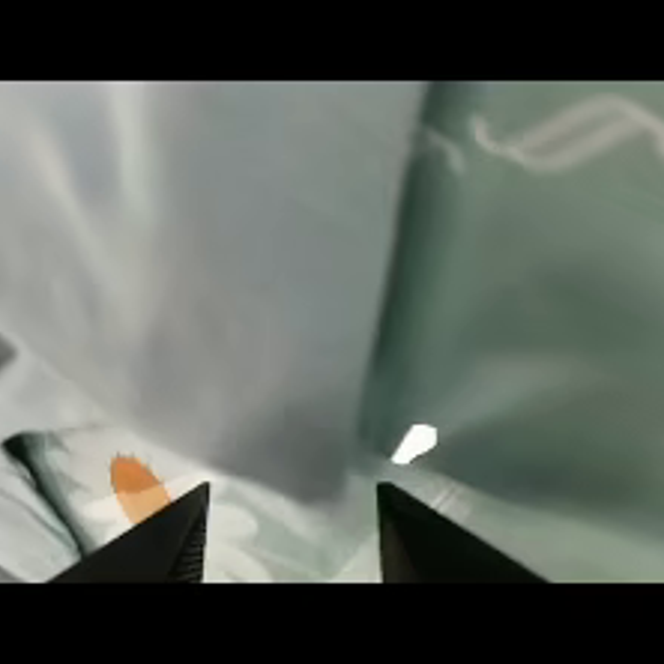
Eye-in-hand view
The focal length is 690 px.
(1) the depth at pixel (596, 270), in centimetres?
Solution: 12.6 centimetres from the camera.
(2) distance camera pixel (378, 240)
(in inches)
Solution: Its depth is about 6.0 inches.
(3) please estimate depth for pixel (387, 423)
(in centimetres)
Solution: Estimated at 17.4 centimetres.
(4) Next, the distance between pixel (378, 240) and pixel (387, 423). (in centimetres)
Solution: They're about 4.8 centimetres apart.
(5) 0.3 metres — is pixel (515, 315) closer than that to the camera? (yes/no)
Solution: yes
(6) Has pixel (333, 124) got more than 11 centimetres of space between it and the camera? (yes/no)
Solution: yes
